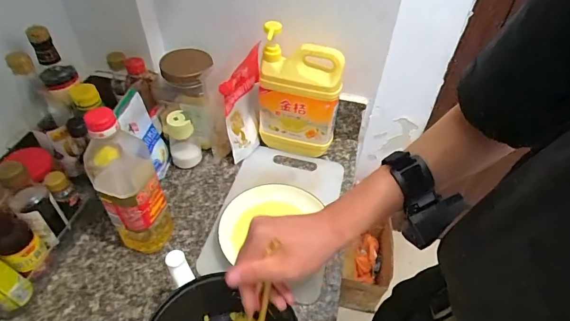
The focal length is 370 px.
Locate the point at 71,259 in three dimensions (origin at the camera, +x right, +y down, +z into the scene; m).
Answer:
(-0.335, 0.156, 0.578)

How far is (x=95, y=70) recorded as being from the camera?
0.753m

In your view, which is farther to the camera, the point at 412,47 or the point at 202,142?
the point at 412,47

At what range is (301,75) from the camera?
63.7 cm

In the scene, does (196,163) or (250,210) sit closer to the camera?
(250,210)

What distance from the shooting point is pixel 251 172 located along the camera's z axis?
28.15 inches

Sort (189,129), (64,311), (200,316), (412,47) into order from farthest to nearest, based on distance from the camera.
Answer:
(412,47), (189,129), (64,311), (200,316)

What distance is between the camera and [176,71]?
0.645 meters

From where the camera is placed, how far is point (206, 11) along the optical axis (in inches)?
24.61

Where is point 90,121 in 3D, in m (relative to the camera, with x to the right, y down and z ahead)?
(-0.227, -0.046, 0.429)

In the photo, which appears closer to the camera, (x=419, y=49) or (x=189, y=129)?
(x=189, y=129)

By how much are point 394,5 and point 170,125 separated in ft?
1.411

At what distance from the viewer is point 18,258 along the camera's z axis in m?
0.509

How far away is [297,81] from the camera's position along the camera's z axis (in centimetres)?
64.2

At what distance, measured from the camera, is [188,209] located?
0.655 m

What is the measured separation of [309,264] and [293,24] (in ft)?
1.363

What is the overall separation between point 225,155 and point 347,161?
0.826 feet

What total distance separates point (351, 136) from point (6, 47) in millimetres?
654

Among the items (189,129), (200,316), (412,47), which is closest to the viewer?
(200,316)

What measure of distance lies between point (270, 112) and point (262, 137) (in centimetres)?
7.8

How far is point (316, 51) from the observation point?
2.016 feet

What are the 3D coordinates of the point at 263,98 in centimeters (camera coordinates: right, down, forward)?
(-4.0, -11.4, 68.0)

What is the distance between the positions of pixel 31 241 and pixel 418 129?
1.089 metres
